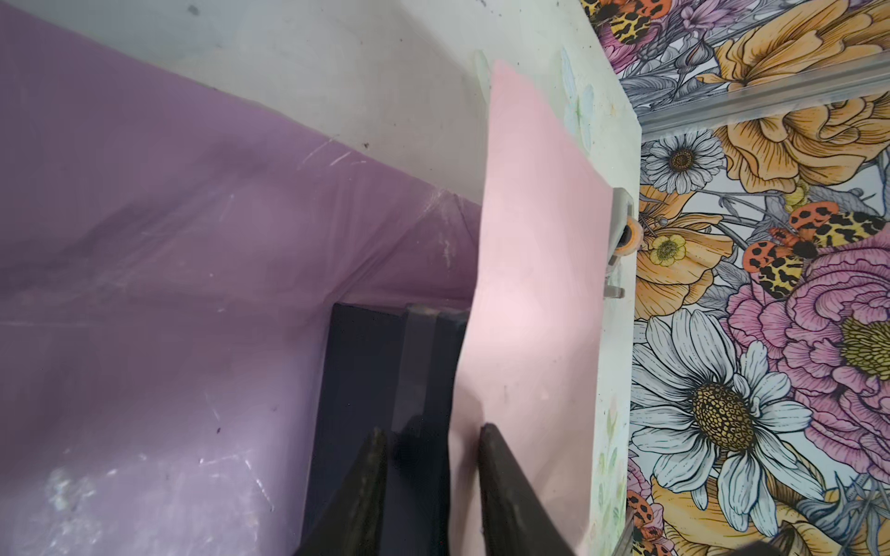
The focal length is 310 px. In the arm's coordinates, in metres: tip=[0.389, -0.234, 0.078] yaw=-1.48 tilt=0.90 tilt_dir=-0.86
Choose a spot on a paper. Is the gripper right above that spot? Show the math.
Paper: pixel (526, 367)
Where the gripper would land: (431, 448)
Offset right in the image ≈ 0.032 m
Offset up in the image ≈ 0.019 m
Image right, in the arm's axes = (cos(yaw), sin(yaw)) = (cos(-1.48), sin(-1.48)) = (0.091, -0.996)
Image up, in the arm's axes = (-sin(yaw), cos(yaw)) = (0.996, 0.091)
Move = offset right × image right + offset up × image up = 0.032 × (0.091, -0.996) + 0.019 × (0.996, 0.091) = (0.022, -0.030) m
New position = tip + move = (0.389, -0.234) + (0.022, -0.030) = (0.411, -0.264) m
Length of the move = √(0.022² + (-0.030)²) = 0.037 m
Lined up (within 0.02 m)? 0.037 ≥ 0.02, so no
